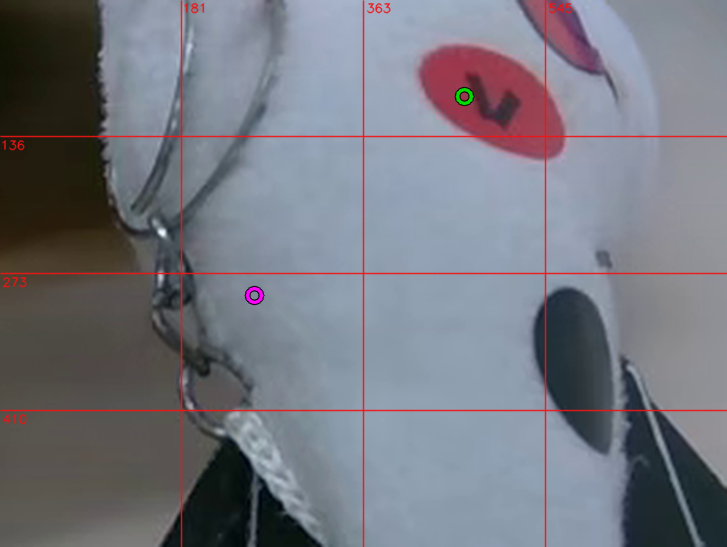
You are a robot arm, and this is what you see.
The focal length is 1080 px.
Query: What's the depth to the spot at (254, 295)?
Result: 6.6 centimetres
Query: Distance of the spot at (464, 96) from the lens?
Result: 7.4 centimetres
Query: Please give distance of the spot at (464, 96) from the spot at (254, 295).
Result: 2.1 centimetres
